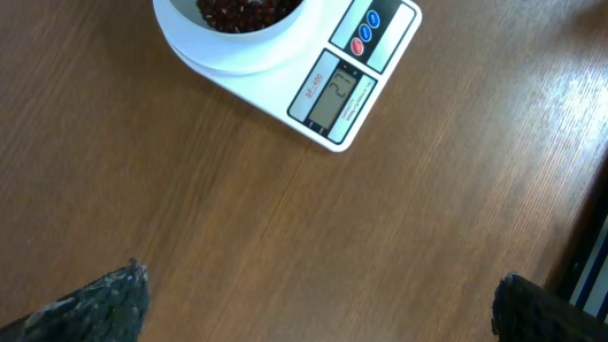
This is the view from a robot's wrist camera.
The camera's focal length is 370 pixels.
How far does the camera sit from the surface at (x=29, y=185)? -> 14.1 in
Camera distance of the surface at (x=115, y=166)? -> 13.9 in
How far into the scene is the surface at (x=599, y=166), counting from the camera? -> 12.8 in
Quick one: depth of the surface at (x=316, y=331)? -> 13.2 in
Would you say the surface at (x=228, y=321) sits under 10 in away from the camera? Reply YES or NO. -> NO
Quick one: depth of the surface at (x=369, y=63)? -> 12.8 in
Say how far the surface at (x=599, y=166) is from the surface at (x=29, y=185). -> 20.7 in
